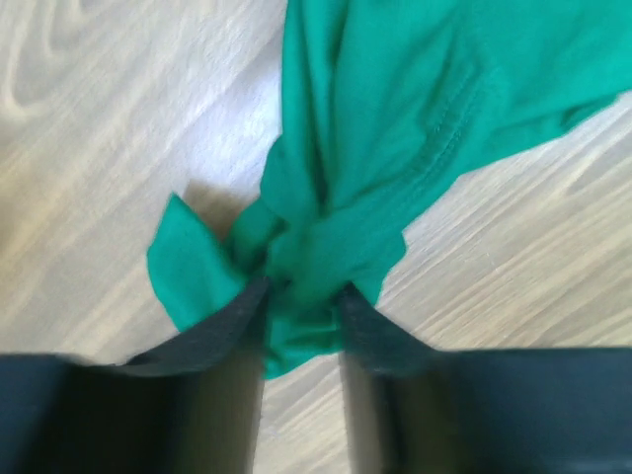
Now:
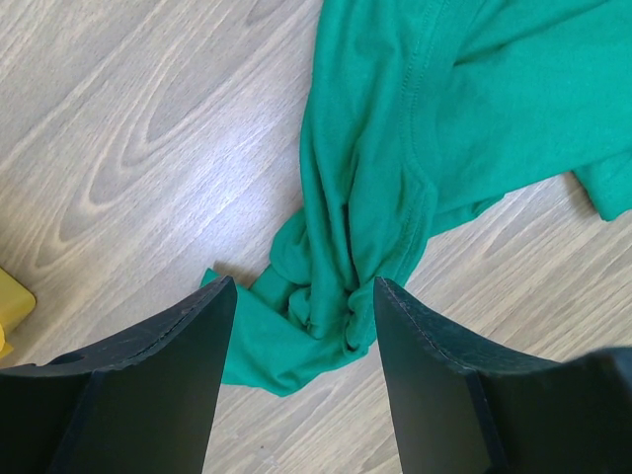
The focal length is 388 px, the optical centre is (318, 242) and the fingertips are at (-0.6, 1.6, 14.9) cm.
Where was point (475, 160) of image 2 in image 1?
[584, 35]
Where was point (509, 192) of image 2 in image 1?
[624, 92]
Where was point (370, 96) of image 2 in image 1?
out of view
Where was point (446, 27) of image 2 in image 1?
out of view
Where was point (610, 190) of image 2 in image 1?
out of view
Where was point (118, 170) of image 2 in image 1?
[47, 53]
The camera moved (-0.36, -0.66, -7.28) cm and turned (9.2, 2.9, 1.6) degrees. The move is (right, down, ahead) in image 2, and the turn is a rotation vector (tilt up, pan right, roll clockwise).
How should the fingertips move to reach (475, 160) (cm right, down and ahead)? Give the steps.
Match in image 1: (584, 35)
Lens distortion: small
Without the rotation = (584, 35) rotated by (-9.2, -2.9, -1.6) degrees = (535, 108)
Shift in x = 535 - 475 = 60 px
Pixels from centre = 535 - 318 = 217 px
Depth = (focal length * move right - pixels from centre * move ahead) / shift = (388 * (-0.36) - 217 * (-7.28)) / 60 = (-139.68 - (-1579.76)) / 60 = 1440.08 / 60 = 24.0 cm
Right of the camera = (x - centre x) * depth / focal length = (475 - 318) * 24.0 / 388 = 9.7 cm
Down from the camera = (y - centre y) * depth / focal length = (160 - 242) * 24.0 / 388 = -5.1 cm
From the fingertips = (right, down, depth) - fingertips = (9.7, -5.1, 24.0) - (-0.6, 1.6, 14.9) = (10.3, -6.7, 9.1) cm
Between the fingers? no
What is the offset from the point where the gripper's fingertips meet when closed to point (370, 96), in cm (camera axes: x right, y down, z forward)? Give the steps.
Match in image 1: out of view, so can't triangulate
Depth ≈ 21.1 cm
Right of the camera = (x - centre x) * depth / focal length = (370 - 318) * 21.1 / 388 = 2.8 cm
Down from the camera = (y - centre y) * depth / focal length = (96 - 242) * 21.1 / 388 = -7.9 cm
From the fingertips = (right, down, depth) - fingertips = (2.8, -7.9, 21.1) - (-0.6, 1.6, 14.9) = (3.4, -9.5, 6.2) cm
Between the fingers? no
